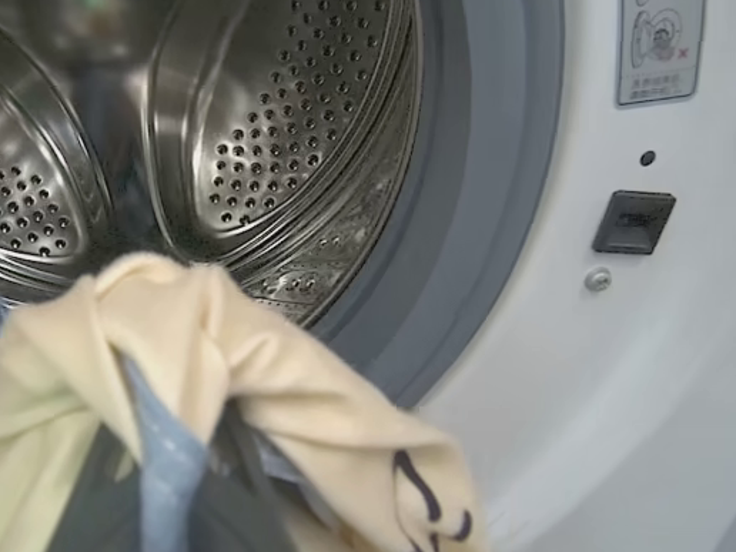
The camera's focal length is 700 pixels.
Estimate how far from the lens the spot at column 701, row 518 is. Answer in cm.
31.3

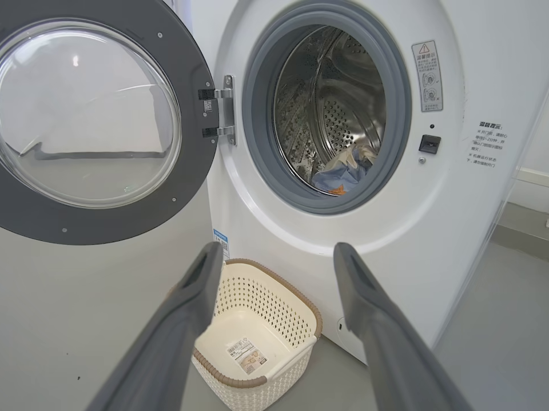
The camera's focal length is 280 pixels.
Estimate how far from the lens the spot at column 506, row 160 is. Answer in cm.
28.7

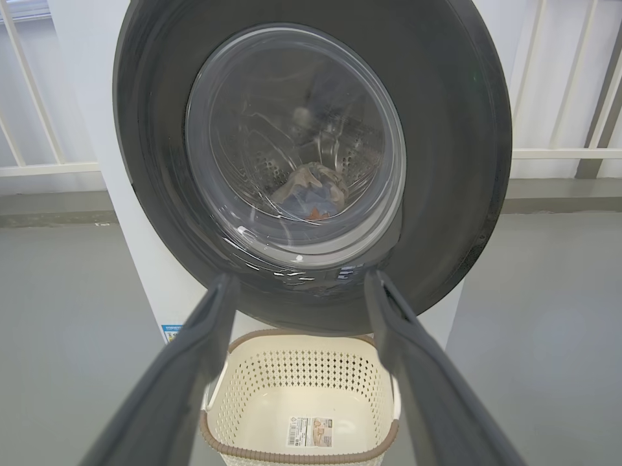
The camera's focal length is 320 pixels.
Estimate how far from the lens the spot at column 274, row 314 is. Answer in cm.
44.6

